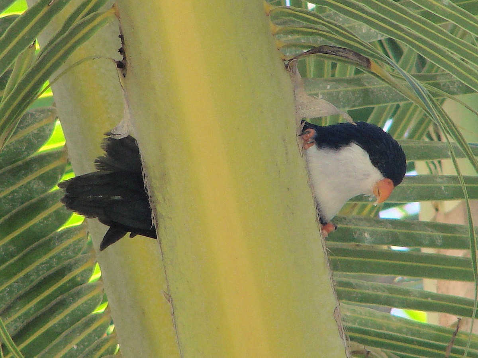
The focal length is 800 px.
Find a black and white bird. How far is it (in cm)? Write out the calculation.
Pixel: (323, 155)
Endpoints: (63, 198), (404, 160)
Size in pixels = √((404 - 63)² + (198 - 160)²) = 343 px
True size ≈ 17.0 cm
Depth = focal length · true size / size in pixels = 800 · 17.0 / 343 = 39.7 cm
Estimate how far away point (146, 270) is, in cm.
31.6
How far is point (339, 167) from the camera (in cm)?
41.5
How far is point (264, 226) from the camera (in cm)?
25.6
